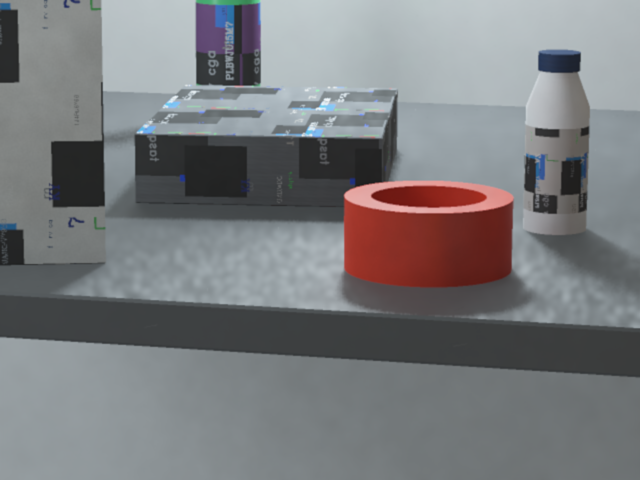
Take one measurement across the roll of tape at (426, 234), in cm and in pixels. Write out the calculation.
Real span ~ 10.8 cm
Edge pixels: (344, 234), (512, 234)
Apparent span = 512 - 344 = 168 px
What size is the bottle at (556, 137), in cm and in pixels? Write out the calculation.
Real span ~ 13.0 cm
Edge pixels: (554, 234), (559, 49)
Apparent span = sqrt((559 - 554)**2 + (234 - 49)**2) = 185 px
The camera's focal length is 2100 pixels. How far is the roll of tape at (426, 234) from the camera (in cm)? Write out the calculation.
Distance from the camera = focal length * real span / apparent span = 2100 * 10.8 / 168 = 135.0 cm
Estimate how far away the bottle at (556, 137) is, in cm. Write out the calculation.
Distance from the camera = focal length * real span / apparent span = 2100 * 13.0 / 185 = 147.6 cm
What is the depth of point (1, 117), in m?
1.36
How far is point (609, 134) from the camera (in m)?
1.92
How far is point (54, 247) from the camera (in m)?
1.39
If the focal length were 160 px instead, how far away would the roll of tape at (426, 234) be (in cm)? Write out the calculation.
Distance from the camera = focal length * real span / apparent span = 160 * 10.8 / 168 = 10.3 cm
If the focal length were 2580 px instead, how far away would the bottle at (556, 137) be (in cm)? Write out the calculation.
Distance from the camera = focal length * real span / apparent span = 2580 * 13.0 / 185 = 181.3 cm
